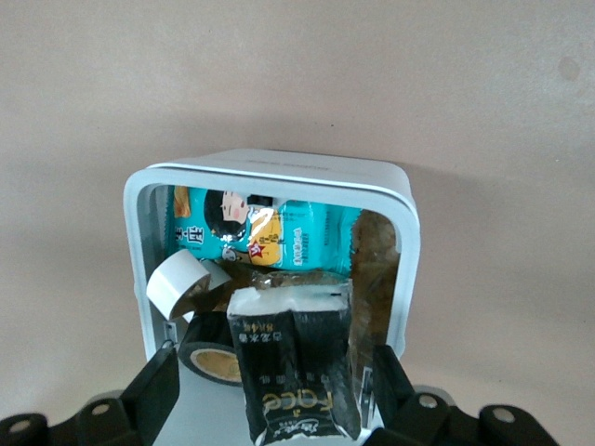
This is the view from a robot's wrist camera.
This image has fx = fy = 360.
Question: For pixel [194, 134] and the teal snack wrapper located at [265, 232], how much farther from the camera is the first (inches)? Roughly is fine.
Answer: about 4 inches

Question: From where this photo was taken, how far away is pixel [575, 333] (inches)? Roughly is fine.
Answer: about 10 inches

Question: What depth does the camera see the white tape roll located at [178, 284] at (inches)? Roughly is fine.
Answer: about 7 inches

Question: Can you tell how far pixel [70, 399] is from the camera (inches)? Roughly is fine.
Answer: about 18 inches

Question: What's the range from the camera to the bin located at [278, 172] (inches)? Roughly is fine.
Answer: about 7 inches

Question: What distance separates the black printed packet located at [293, 362] from the camera (inches)? Roughly is fine.
Answer: about 6 inches

